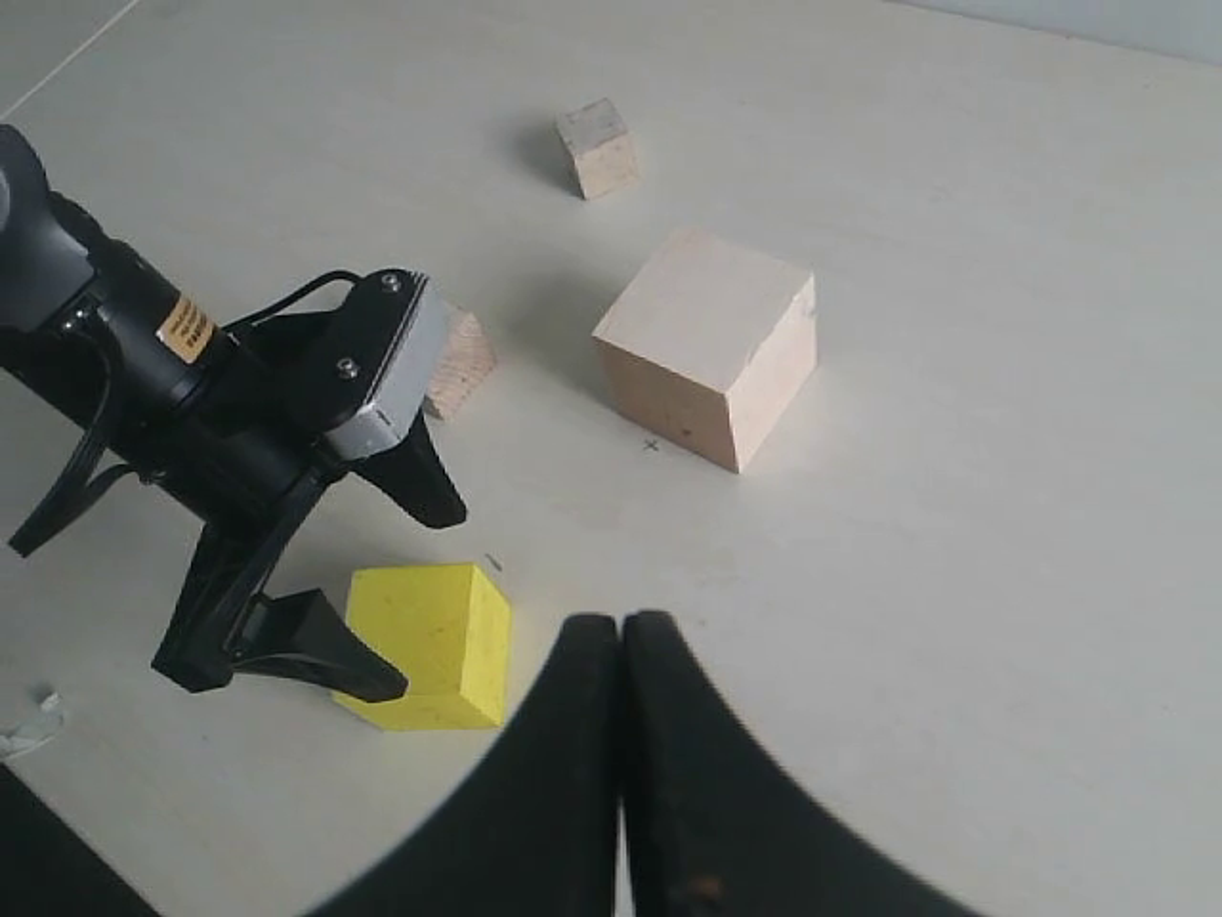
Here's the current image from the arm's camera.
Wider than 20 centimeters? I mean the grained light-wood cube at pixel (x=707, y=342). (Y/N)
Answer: N
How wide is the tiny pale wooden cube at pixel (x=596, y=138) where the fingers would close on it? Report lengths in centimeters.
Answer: I'd say 3.9 centimeters.
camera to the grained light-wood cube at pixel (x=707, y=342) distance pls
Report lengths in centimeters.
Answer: The camera is 44.8 centimeters from the grained light-wood cube at pixel (x=707, y=342).
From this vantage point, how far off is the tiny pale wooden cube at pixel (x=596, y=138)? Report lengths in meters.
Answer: The camera is 0.599 meters from the tiny pale wooden cube at pixel (x=596, y=138).
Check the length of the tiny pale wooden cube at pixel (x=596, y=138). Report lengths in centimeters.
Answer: It's 5.5 centimeters long.
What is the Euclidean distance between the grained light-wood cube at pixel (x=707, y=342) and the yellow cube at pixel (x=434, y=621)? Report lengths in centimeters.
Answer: Just about 18.0 centimeters.
